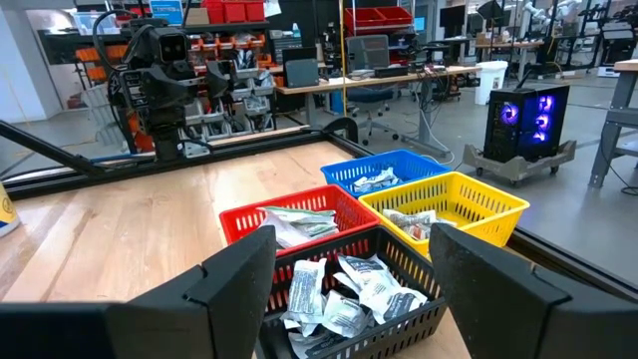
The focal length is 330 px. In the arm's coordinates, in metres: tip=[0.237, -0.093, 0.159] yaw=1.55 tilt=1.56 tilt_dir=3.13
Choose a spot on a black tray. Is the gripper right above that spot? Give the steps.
Black tray: pixel (384, 339)
Going straight down, the gripper lands: below the image
Gap right in the image: about 0.025 m
Gap up in the image: about 0.085 m
Image right, in the arm's axes = (cos(yaw), sin(yaw)) = (cos(1.55), sin(1.55)) = (0.021, 1.000)
Image up, in the arm's axes = (-sin(yaw), cos(yaw)) = (-1.000, 0.021)
Move = gap right * image right + gap up * image up = 0.025 * (0.021, 1.000) + 0.085 * (-1.000, 0.021) = (-0.084, 0.027) m
Goal = tip + move = (0.237, -0.093) + (-0.084, 0.027) = (0.153, -0.066) m
Distance to move = sqrt((-0.084)^2 + 0.027^2) = 0.088 m
Lined up (within 0.02 m)? 0.088 >= 0.02, so no
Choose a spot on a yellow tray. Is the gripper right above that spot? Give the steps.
Yellow tray: pixel (483, 209)
Going straight down, the gripper lands: below the image
Gap right in the image: about 0.175 m
Gap up in the image: about 0.257 m
Image right, in the arm's axes = (cos(yaw), sin(yaw)) = (cos(1.55), sin(1.55)) = (0.021, 1.000)
Image up, in the arm's axes = (-sin(yaw), cos(yaw)) = (-1.000, 0.021)
Move = gap right * image right + gap up * image up = 0.175 * (0.021, 1.000) + 0.257 * (-1.000, 0.021) = (-0.253, 0.180) m
Goal = tip + move = (0.237, -0.093) + (-0.253, 0.180) = (-0.016, 0.087) m
Distance to move = sqrt((-0.253)^2 + 0.180^2) = 0.310 m
Lined up (within 0.02 m)? 0.310 >= 0.02, so no
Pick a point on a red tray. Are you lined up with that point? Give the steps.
Red tray: pixel (324, 198)
Going straight down, the gripper lands: below the image
Gap right in the image: about -0.016 m
Gap up in the image: about 0.290 m
Image right, in the arm's axes = (cos(yaw), sin(yaw)) = (cos(1.55), sin(1.55)) = (0.021, 1.000)
Image up, in the arm's axes = (-sin(yaw), cos(yaw)) = (-1.000, 0.021)
Move = gap right * image right + gap up * image up = -0.016 * (0.021, 1.000) + 0.290 * (-1.000, 0.021) = (-0.290, -0.010) m
Goal = tip + move = (0.237, -0.093) + (-0.290, -0.010) = (-0.053, -0.103) m
Distance to move = sqrt((-0.290)^2 + (-0.010)^2) = 0.290 m
Lined up (within 0.02 m)? 0.290 >= 0.02, so no
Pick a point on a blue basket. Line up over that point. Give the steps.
Blue basket: pixel (413, 168)
Going straight down, the gripper lands: below the image
Gap right in the image: about 0.122 m
Gap up in the image: about 0.383 m
Image right, in the arm's axes = (cos(yaw), sin(yaw)) = (cos(1.55), sin(1.55)) = (0.021, 1.000)
Image up, in the arm's axes = (-sin(yaw), cos(yaw)) = (-1.000, 0.021)
Move = gap right * image right + gap up * image up = 0.122 * (0.021, 1.000) + 0.383 * (-1.000, 0.021) = (-0.380, 0.130) m
Goal = tip + move = (0.237, -0.093) + (-0.380, 0.130) = (-0.143, 0.037) m
Distance to move = sqrt((-0.380)^2 + 0.130^2) = 0.402 m
Lined up before the move (within 0.02 m)? 0.402 >= 0.02, so no
